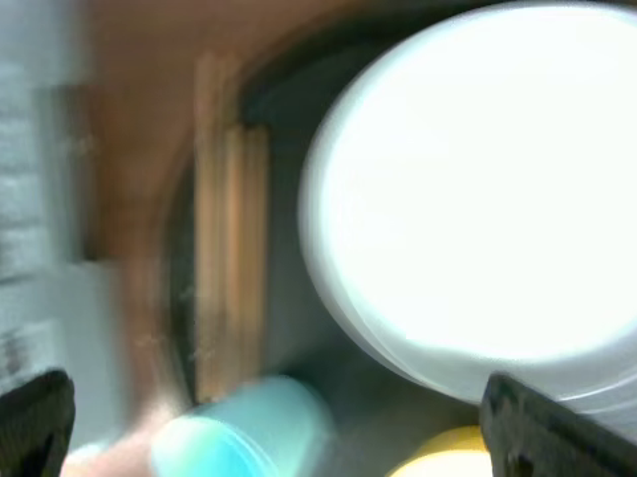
Could you figure out which of the spot near (227, 225) and the plate near (518, 187) is farther away? Reply in plain English.
Looking at the spot near (227, 225) and the plate near (518, 187), the one further back is the spot near (227, 225).

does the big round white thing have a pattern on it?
no, it looks plain

Is the camera closer to point (171, 273) than to point (466, 451)?
No.

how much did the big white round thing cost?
can't tell from the photo

In three-dimensional space, how far apart are the blue cup near (240, 431) and the spot near (227, 225)? Reply in plain English.
In the real scene, the blue cup near (240, 431) and the spot near (227, 225) are separated by 129 millimetres, point to point.

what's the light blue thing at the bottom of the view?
looks like a cup

How far into the scene is point (25, 100), counting from the camera? Reply in plain English.
The estimated depth of point (25, 100) from the camera is 321 millimetres.

